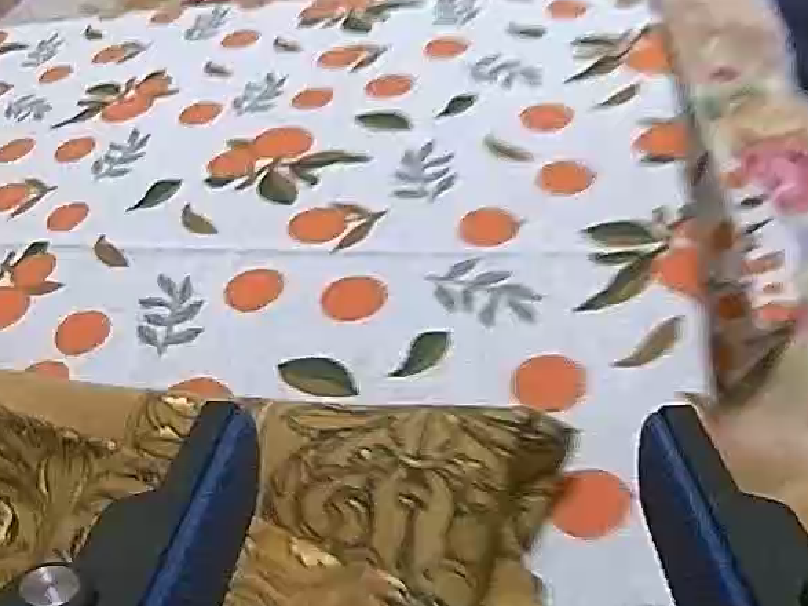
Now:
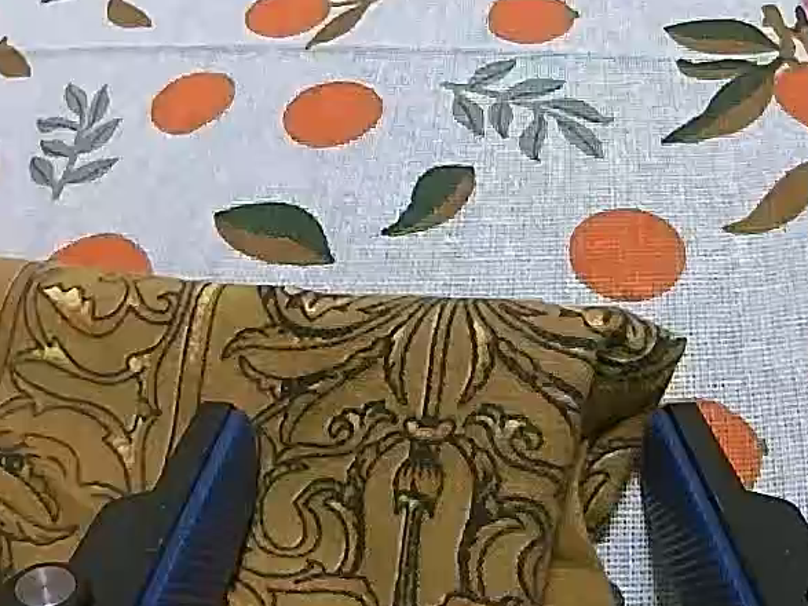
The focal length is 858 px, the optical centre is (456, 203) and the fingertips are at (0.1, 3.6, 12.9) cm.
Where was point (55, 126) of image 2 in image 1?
[153, 304]
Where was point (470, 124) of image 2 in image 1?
[446, 304]
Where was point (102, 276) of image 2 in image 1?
[200, 395]
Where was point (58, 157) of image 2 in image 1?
[159, 326]
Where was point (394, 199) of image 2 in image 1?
[397, 353]
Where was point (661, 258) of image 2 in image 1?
[571, 384]
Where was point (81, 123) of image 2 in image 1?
[173, 302]
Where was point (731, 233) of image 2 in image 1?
[619, 366]
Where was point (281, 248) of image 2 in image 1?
[322, 386]
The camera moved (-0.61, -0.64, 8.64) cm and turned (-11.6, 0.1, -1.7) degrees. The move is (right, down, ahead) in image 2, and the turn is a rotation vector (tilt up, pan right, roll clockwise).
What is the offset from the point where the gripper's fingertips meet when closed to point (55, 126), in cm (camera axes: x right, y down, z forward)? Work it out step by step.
Match in image 1: (153, 304)
Lens distortion: too large to triangulate
Estimated depth ≈ 19.2 cm
Right of the camera ≈ -9.8 cm
Down from the camera ≈ -1.9 cm
Offset = (right, down, depth) - fingertips = (-9.8, -1.9, 19.2) - (0.1, 3.6, 12.9) = (-9.9, -5.5, 6.3) cm
If I closed now, would that point be between the fingertips? no
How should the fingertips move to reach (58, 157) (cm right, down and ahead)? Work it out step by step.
Match in image 1: (159, 326)
Lens distortion: too large to triangulate
Estimated depth ≈ 18.4 cm
Right of the camera ≈ -9.3 cm
Down from the camera ≈ -1.1 cm
Offset = (right, down, depth) - fingertips = (-9.3, -1.1, 18.4) - (0.1, 3.6, 12.9) = (-9.4, -4.7, 5.5) cm
If I closed now, would that point be between the fingertips? no
